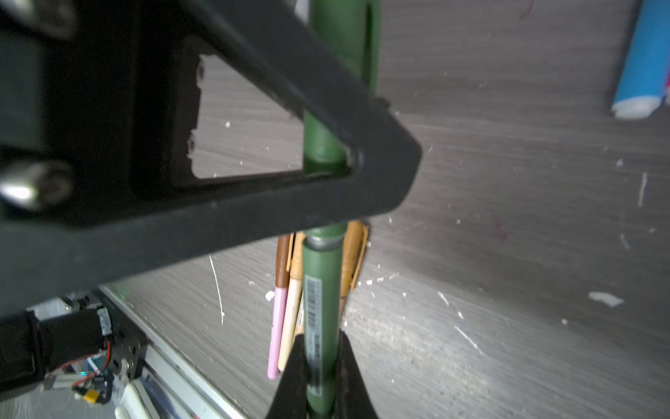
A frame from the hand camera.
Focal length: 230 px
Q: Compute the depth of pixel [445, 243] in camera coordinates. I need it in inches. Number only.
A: 6.4
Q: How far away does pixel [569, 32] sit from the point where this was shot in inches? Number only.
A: 5.4
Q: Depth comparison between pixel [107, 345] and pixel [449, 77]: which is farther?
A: pixel [107, 345]
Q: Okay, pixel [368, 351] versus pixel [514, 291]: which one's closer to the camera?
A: pixel [514, 291]
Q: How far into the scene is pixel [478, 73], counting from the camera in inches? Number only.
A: 6.2
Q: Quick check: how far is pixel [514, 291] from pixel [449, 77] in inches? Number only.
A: 5.5
